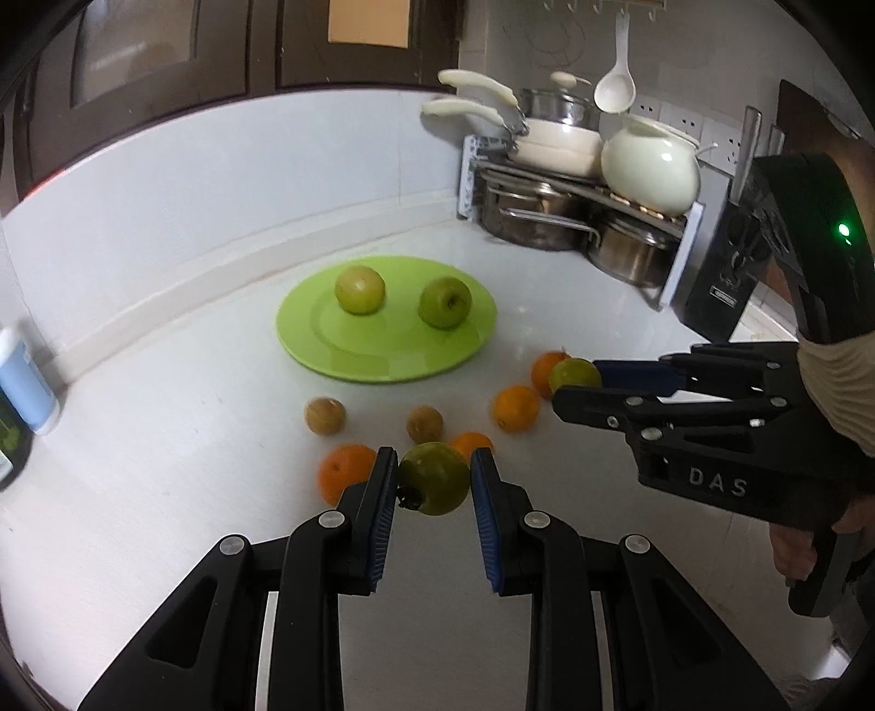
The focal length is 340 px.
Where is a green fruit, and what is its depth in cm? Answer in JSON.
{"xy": [435, 479], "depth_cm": 11.5}
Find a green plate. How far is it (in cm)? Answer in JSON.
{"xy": [339, 350], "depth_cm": 29.4}
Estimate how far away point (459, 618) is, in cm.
14.9
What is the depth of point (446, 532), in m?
0.189
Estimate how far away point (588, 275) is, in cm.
46.8
